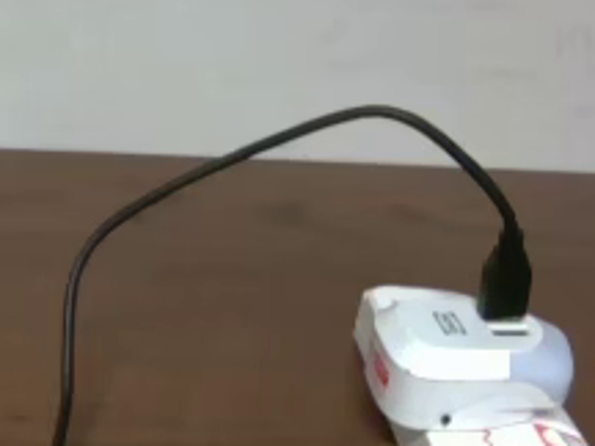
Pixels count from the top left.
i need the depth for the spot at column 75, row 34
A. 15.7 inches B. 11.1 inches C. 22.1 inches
C

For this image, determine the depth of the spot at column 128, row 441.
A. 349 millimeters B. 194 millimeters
A

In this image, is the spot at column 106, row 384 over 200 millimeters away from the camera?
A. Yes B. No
A

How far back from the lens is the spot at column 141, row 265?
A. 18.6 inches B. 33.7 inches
A

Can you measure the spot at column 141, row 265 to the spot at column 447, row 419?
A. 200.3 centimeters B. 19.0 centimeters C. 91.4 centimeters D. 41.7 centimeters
B

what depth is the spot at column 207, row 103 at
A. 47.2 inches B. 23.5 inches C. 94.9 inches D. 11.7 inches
B

